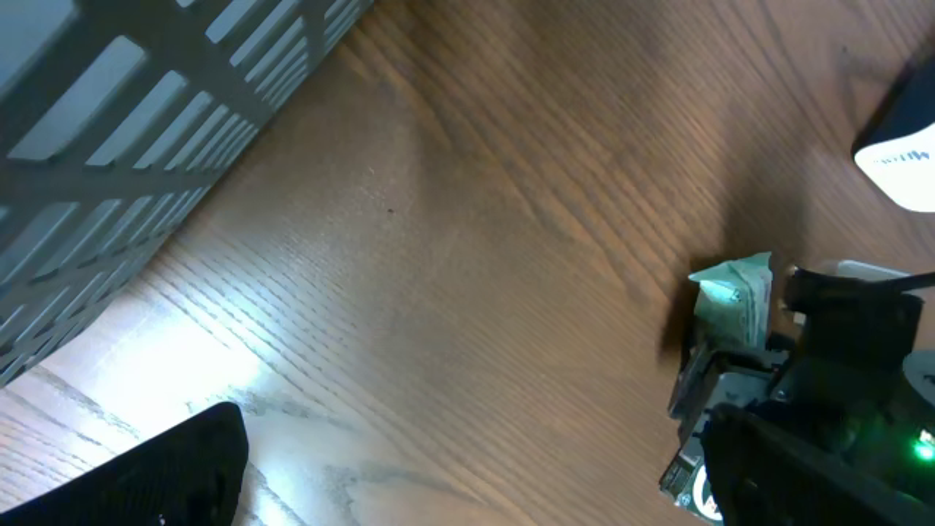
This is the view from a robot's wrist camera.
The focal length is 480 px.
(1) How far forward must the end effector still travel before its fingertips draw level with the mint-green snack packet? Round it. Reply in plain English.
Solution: 21 cm ahead.
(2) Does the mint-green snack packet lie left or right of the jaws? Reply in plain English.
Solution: Right, no doubt.
